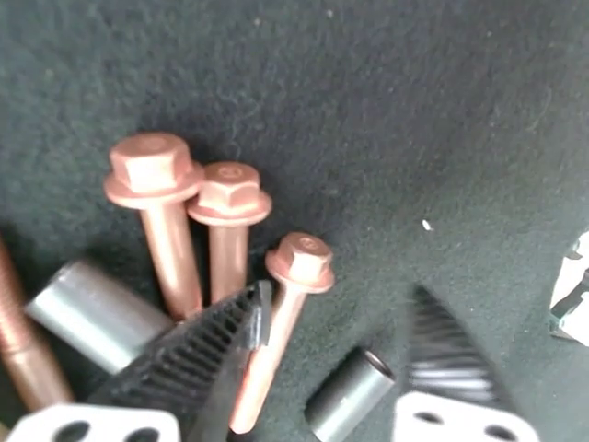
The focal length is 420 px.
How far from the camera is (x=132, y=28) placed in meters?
0.089

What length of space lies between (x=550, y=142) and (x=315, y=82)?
4.02 inches

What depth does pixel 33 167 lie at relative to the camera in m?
0.094

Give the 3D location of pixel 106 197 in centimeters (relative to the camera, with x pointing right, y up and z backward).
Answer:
(-4.4, 0.4, -10.4)

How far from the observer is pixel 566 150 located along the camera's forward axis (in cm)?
16.2

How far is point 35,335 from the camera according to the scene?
0.347 ft

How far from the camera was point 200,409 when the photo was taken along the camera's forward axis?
79 mm

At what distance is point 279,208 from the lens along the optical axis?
0.124m

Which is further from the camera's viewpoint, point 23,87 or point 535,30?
point 535,30

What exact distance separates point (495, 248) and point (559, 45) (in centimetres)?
7.8

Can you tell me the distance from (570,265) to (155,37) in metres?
0.209

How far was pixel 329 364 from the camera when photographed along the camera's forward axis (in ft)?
0.554

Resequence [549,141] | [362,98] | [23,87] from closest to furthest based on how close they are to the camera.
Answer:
1. [23,87]
2. [362,98]
3. [549,141]

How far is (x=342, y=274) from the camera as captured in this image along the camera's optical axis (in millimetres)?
148

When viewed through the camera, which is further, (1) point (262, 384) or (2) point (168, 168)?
(1) point (262, 384)

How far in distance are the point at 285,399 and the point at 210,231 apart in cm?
9.1

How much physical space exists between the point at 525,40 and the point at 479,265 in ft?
0.287

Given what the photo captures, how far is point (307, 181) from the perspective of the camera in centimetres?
12.4

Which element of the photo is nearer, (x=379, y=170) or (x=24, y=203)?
(x=24, y=203)

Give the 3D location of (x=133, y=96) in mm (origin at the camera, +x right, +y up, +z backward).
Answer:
(-34, 27, -95)

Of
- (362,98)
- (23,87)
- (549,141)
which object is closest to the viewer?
(23,87)

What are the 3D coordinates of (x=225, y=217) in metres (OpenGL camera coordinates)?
(-0.015, -0.001, -0.105)

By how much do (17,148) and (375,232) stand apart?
0.106 meters
